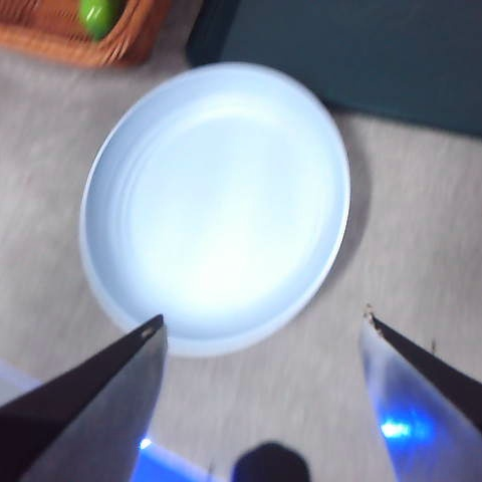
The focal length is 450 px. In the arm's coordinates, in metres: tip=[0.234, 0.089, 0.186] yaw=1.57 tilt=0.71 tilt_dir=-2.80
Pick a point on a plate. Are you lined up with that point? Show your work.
Plate: at (217, 198)
Going straight down, the gripper lands at: (340, 364)
Gap right in the picture ≈ -0.085 m
Gap up in the picture ≈ 0.118 m
Picture right, in the arm's axes = (cos(yaw), sin(yaw)) = (cos(1.57), sin(1.57)) = (0.001, 1.000)
Picture up, in the arm's axes = (-sin(yaw), cos(yaw)) = (-1.000, 0.001)
Move = gap right · picture right + gap up · picture up = -0.085 · (0.001, 1.000) + 0.118 · (-1.000, 0.001) = (-0.118, -0.085) m
New position = tip + move = (0.234, 0.089) + (-0.118, -0.085) = (0.116, 0.004) m
Distance to move = √((-0.118)² + (-0.085)²) = 0.145 m
Lined up (within 0.02 m)? 0.145 ≥ 0.02, so no
